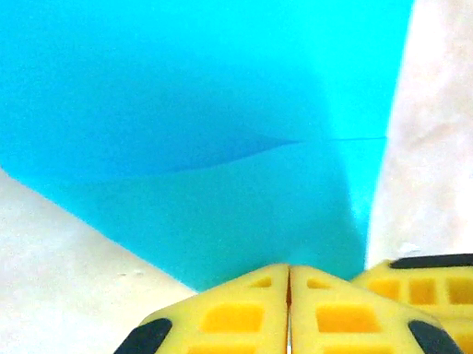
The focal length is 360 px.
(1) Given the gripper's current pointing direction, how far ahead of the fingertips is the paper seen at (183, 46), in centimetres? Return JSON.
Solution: {"answer_cm": 0.8}
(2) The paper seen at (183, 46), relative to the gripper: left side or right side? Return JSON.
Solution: {"answer": "left"}
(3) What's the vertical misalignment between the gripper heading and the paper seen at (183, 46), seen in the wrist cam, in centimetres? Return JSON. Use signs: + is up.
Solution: {"up_cm": 5.8}
